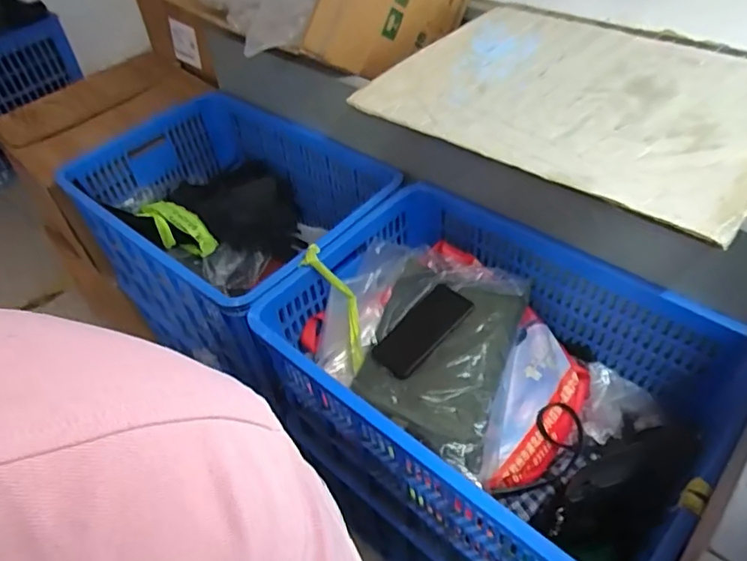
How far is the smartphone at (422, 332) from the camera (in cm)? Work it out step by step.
Opposite edges: (457, 293), (385, 368)
True size across the view ~ 16.7 cm
Size in the image = sqrt((457 - 385)**2 + (368 - 293)**2) = 104 px
Focal length ~ 570 px
Depth = focal length * true size / size in the image = 570 * 16.7 / 104 = 91.5 cm
